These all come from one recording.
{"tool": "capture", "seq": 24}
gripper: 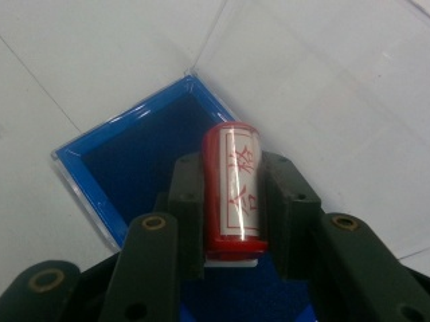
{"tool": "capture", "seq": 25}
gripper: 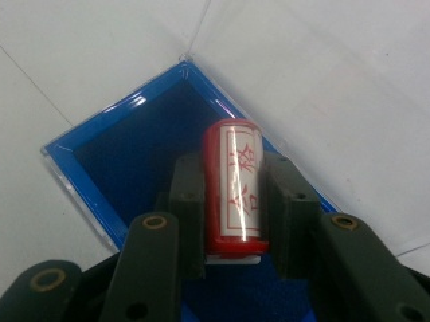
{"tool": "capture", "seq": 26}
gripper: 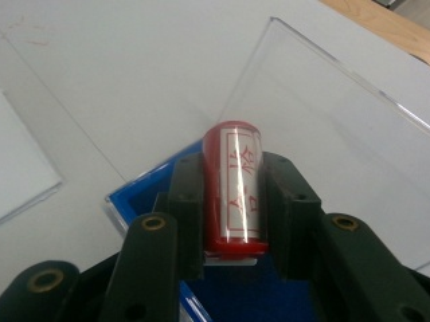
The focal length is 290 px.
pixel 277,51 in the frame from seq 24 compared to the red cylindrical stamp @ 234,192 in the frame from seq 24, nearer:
the red cylindrical stamp @ 234,192 in the frame from seq 24
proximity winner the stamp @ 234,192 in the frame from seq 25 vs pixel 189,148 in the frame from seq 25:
the stamp @ 234,192 in the frame from seq 25
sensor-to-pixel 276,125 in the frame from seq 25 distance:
16.5 cm
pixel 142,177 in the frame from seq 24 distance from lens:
13.8 cm
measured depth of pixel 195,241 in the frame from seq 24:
7.5 cm
